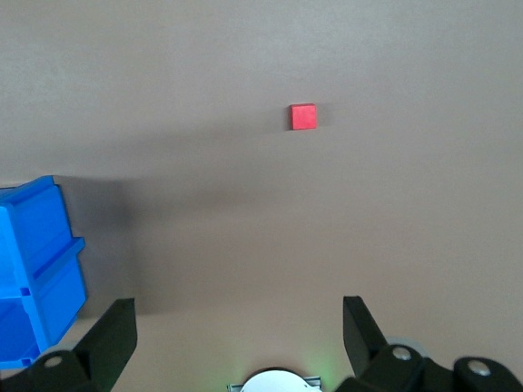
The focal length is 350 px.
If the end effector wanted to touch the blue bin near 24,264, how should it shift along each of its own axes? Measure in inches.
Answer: 11.8 in left, 3.6 in down, 11.4 in forward
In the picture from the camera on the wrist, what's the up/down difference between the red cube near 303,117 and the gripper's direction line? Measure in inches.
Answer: 4.1 in up
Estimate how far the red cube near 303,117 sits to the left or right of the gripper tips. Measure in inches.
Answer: 2.9 in right
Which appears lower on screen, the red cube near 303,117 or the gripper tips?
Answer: the gripper tips
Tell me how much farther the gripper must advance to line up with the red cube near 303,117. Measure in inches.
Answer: 14.7 in
